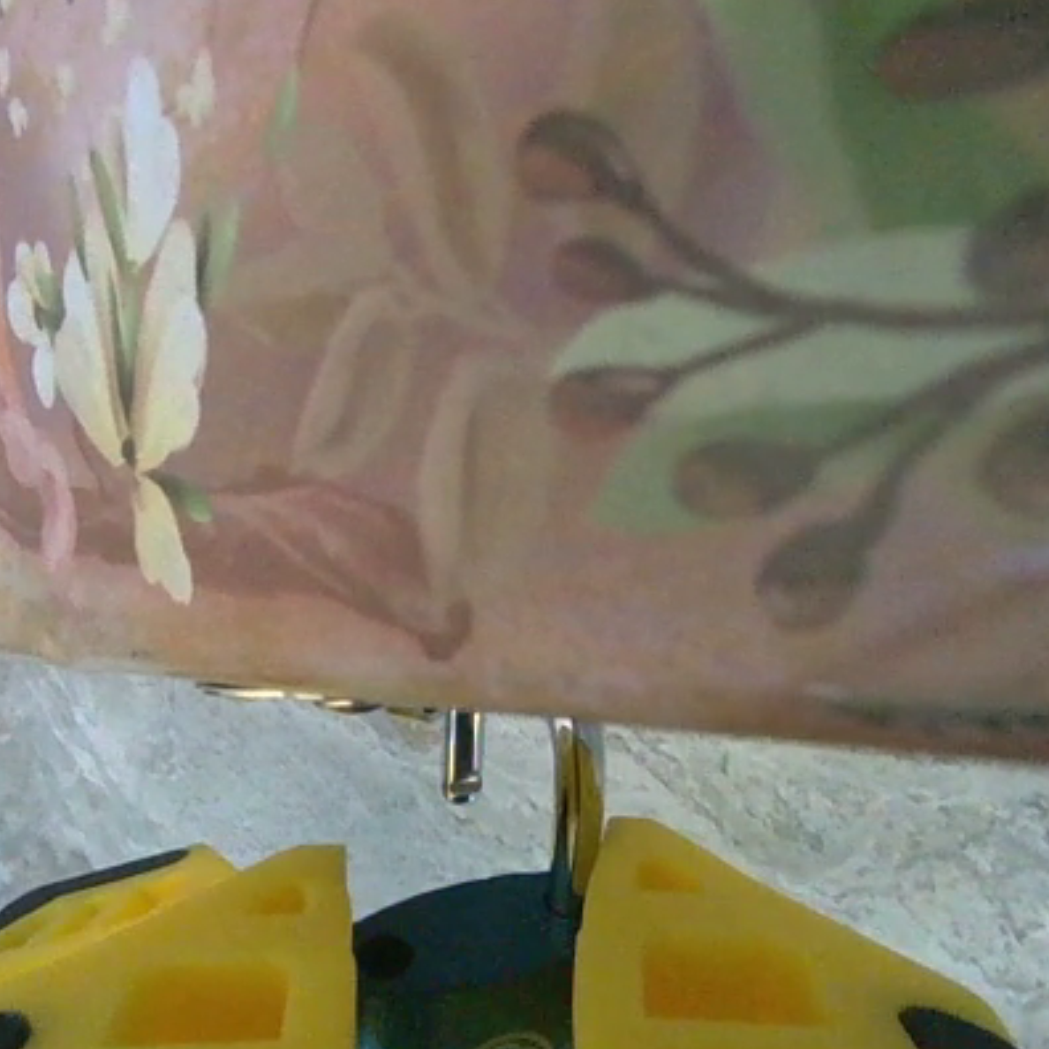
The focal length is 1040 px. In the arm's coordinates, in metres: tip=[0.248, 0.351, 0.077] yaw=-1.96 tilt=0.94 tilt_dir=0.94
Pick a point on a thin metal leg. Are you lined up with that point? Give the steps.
Thin metal leg: at (584, 838)
Spot straight below the gripper: (460, 893)
Gap right in the image ≈ 0.011 m
Gap up in the image ≈ 0.009 m
Image right, in the arm's axes = (cos(yaw), sin(yaw)) = (cos(-1.96), sin(-1.96)) = (-0.379, -0.925)
Image up, in the arm's axes = (-sin(yaw), cos(yaw)) = (0.925, -0.379)
Move = gap right × image right + gap up × image up = 0.011 × (-0.379, -0.925) + 0.009 × (0.925, -0.379) = (0.004, -0.014) m
New position = tip + move = (0.248, 0.351) + (0.004, -0.014) = (0.252, 0.337) m
Length of the move = √(0.004² + (-0.014)²) = 0.015 m
Lined up (within 0.02 m)? 0.015 < 0.02, so yes
